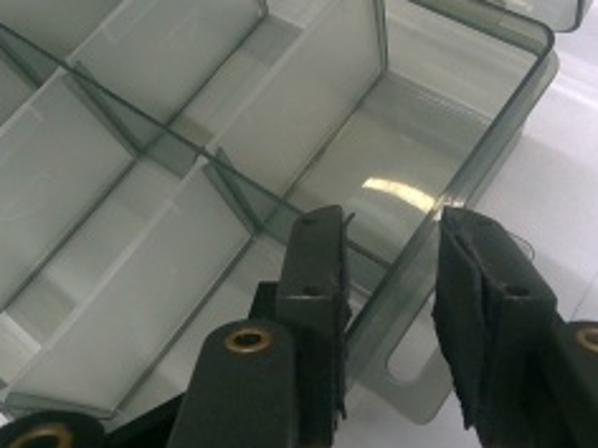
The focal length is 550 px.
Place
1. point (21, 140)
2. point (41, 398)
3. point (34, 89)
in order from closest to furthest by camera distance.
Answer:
point (41, 398) → point (21, 140) → point (34, 89)

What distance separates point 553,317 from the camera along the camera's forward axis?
2.77 inches

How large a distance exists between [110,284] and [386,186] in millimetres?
78

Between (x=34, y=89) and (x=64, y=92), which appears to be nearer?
(x=64, y=92)

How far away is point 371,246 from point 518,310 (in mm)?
80

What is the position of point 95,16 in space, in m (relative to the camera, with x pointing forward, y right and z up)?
(0.195, -0.068, 0.070)

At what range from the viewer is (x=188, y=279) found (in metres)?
0.140

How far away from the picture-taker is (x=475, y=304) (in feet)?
0.253

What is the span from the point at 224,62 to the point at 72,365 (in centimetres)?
10.8

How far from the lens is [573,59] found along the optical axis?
15.9 cm

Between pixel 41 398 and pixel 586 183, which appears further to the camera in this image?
pixel 586 183

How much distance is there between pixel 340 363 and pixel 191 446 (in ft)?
0.102

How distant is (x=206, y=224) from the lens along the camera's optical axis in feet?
0.435

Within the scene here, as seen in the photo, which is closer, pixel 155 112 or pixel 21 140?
pixel 21 140

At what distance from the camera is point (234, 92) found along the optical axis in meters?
0.179

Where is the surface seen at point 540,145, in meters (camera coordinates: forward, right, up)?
(0.150, 0.068, 0.022)

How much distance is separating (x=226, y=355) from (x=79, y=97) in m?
0.103

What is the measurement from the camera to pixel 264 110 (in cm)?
13.1

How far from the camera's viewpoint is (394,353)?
0.443ft

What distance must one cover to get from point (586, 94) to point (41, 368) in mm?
154

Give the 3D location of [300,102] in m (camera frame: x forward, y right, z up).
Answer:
(0.141, 0.001, 0.031)

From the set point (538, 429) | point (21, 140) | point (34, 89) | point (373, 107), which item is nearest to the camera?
point (538, 429)

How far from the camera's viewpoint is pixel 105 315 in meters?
0.119
